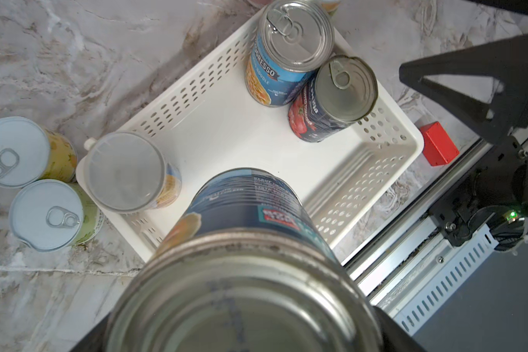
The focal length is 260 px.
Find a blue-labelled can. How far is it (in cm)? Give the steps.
Pixel: (292, 47)
Opposite edges: (258, 27), (312, 73)
Size in pixels = √((312 - 258)² + (73 - 27)²) = 71 px
True size ≈ 7.5 cm
Depth = focal length · true size / size in pixels = 260 · 7.5 / 71 = 27.5 cm
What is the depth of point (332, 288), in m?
0.07
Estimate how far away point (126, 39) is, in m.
0.37
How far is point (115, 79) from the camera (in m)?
0.36
